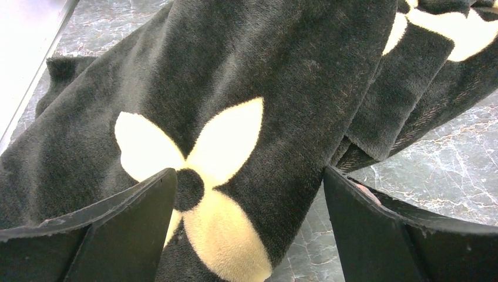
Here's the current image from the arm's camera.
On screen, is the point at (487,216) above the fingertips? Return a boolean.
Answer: false
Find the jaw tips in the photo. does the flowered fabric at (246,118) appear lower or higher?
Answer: higher
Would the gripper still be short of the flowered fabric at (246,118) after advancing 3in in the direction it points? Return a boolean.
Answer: false
